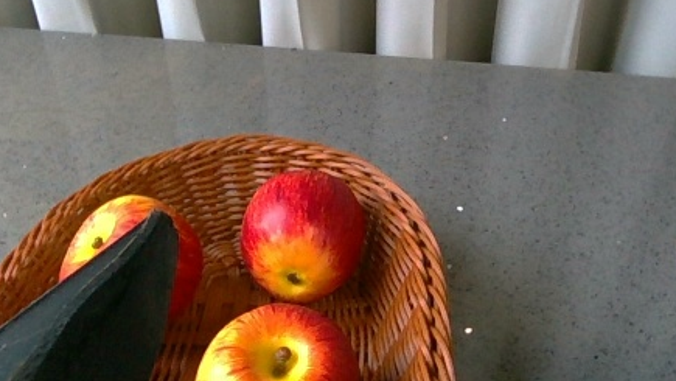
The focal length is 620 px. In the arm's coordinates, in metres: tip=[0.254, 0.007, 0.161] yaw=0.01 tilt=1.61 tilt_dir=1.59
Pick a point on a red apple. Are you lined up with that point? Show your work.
Red apple: at (278, 374)
Where the gripper would land if it went straight down: below the image
Gap right in the image ≈ -0.040 m
Gap up in the image ≈ 0.094 m
Image right, in the arm's axes = (cos(yaw), sin(yaw)) = (cos(0.01), sin(0.01)) = (1.000, 0.010)
Image up, in the arm's axes = (-sin(yaw), cos(yaw)) = (-0.010, 1.000)
Move = gap right * image right + gap up * image up = -0.040 * (1.000, 0.010) + 0.094 * (-0.010, 1.000) = (-0.041, 0.094) m
Goal = tip + move = (0.254, 0.007) + (-0.041, 0.094) = (0.213, 0.101) m
Distance to move = sqrt((-0.041)^2 + 0.094^2) = 0.103 m
Lined up (within 0.02 m)? 0.103 >= 0.02, so no
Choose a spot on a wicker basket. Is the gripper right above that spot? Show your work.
Wicker basket: at (392, 313)
Where the gripper would land if it went straight down: below the image
Gap right in the image ≈ 0.012 m
Gap up in the image ≈ 0.164 m
Image right, in the arm's axes = (cos(yaw), sin(yaw)) = (cos(0.01), sin(0.01)) = (1.000, 0.010)
Image up, in the arm's axes = (-sin(yaw), cos(yaw)) = (-0.010, 1.000)
Move = gap right * image right + gap up * image up = 0.012 * (1.000, 0.010) + 0.164 * (-0.010, 1.000) = (0.010, 0.164) m
Goal = tip + move = (0.254, 0.007) + (0.010, 0.164) = (0.264, 0.171) m
Distance to move = sqrt(0.010^2 + 0.164^2) = 0.164 m
Lined up (within 0.02 m)? 0.164 >= 0.02, so no
